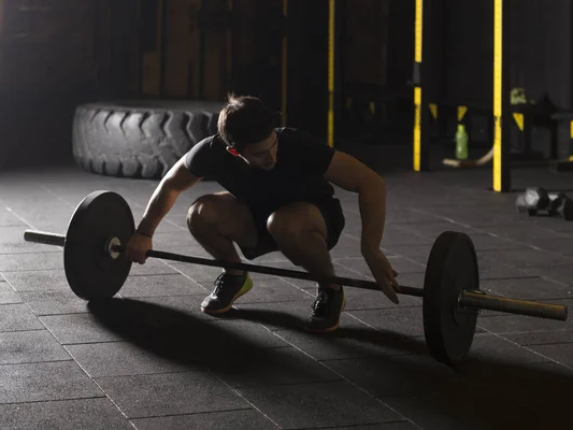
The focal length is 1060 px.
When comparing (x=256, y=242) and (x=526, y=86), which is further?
(x=526, y=86)

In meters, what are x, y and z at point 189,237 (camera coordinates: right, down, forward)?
(-0.43, 0.10, 4.69)

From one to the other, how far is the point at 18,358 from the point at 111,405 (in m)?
0.48

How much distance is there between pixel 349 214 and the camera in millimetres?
5318

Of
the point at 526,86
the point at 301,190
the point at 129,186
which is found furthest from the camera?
the point at 526,86

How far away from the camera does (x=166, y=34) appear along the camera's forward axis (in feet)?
27.8

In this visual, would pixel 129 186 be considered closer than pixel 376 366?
No

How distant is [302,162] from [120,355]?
738 millimetres

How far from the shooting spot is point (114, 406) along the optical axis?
2.46m

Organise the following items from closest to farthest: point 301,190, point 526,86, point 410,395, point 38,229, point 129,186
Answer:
point 410,395 → point 301,190 → point 38,229 → point 129,186 → point 526,86

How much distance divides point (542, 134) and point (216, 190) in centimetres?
280

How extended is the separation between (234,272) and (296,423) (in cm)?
109

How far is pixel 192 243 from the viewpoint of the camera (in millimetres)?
4549

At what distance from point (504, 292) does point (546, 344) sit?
25.8 inches

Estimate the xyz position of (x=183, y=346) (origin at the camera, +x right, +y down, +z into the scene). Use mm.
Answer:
(-289, 368, 2973)

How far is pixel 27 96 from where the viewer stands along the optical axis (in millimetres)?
8239

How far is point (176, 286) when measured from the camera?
3711 millimetres

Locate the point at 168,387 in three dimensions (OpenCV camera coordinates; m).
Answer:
(-0.29, 0.42, 2.61)

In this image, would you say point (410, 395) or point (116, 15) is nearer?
point (410, 395)

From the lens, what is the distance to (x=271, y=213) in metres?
3.18

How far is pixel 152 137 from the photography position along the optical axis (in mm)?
6417

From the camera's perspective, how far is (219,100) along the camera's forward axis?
8.63 meters

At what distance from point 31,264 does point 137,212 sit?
135 centimetres
